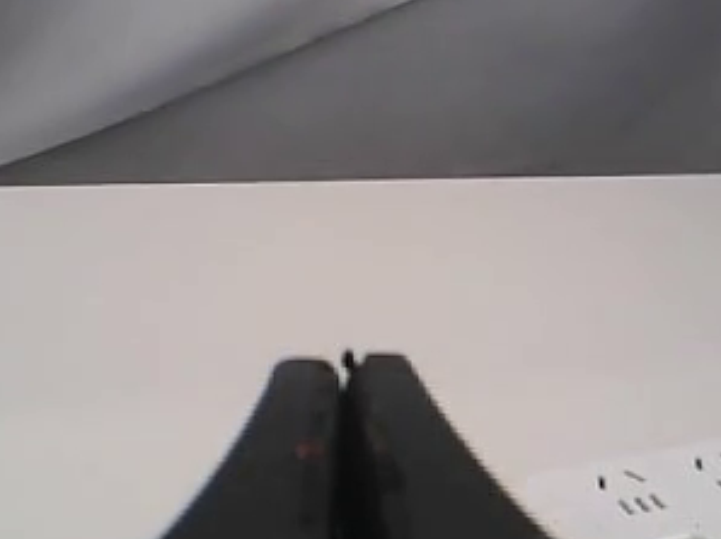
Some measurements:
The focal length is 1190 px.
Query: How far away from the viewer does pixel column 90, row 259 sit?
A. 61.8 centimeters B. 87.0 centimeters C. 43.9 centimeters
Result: A. 61.8 centimeters
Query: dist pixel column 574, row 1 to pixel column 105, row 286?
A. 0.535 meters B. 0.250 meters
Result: A. 0.535 meters
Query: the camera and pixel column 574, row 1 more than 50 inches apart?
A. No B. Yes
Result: A. No
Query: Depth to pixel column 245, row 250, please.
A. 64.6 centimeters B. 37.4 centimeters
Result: A. 64.6 centimeters
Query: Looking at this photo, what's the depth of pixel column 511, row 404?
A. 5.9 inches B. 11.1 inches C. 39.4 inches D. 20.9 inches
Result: D. 20.9 inches
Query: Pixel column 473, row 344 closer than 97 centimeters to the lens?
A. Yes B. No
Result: A. Yes
